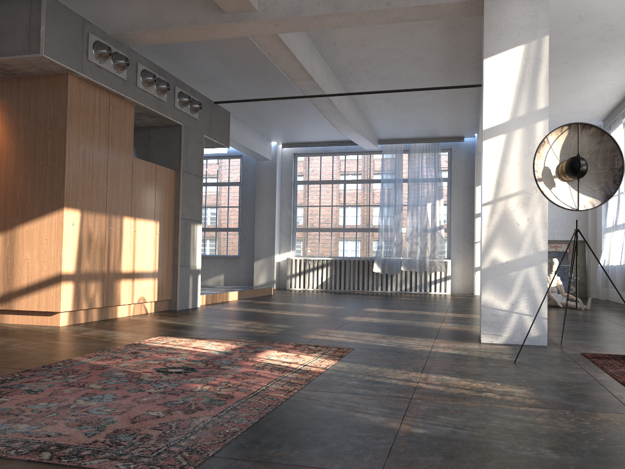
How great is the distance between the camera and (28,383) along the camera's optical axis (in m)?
3.09

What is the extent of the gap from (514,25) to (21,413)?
16.4 feet

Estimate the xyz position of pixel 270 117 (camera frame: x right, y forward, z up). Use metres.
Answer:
(-1.46, 12.13, 2.89)

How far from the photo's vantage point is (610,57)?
8349 mm

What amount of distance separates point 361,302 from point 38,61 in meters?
6.46

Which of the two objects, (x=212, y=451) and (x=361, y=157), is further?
(x=361, y=157)

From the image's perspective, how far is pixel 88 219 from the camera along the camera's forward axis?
6107 mm

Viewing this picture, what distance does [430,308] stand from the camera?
8.93 meters

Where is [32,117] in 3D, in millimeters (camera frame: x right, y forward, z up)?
(-3300, 5876, 1399)

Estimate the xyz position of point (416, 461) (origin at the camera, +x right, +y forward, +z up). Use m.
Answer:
(0.30, 1.98, -0.79)

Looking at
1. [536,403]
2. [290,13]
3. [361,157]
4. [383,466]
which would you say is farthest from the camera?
[361,157]

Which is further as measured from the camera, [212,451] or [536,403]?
[536,403]

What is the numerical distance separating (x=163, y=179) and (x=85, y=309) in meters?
2.26

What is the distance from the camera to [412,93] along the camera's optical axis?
10.2 meters

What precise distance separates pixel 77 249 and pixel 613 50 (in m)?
7.87

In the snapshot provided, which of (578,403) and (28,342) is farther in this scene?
(28,342)

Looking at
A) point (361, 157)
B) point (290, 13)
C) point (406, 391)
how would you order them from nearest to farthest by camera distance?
point (406, 391) → point (290, 13) → point (361, 157)

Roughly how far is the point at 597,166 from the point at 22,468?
4481mm

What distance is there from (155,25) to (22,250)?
2919 mm

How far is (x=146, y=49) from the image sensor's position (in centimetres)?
832

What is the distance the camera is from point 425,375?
11.6 feet

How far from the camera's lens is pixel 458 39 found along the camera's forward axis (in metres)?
7.77

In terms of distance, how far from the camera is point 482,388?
319cm
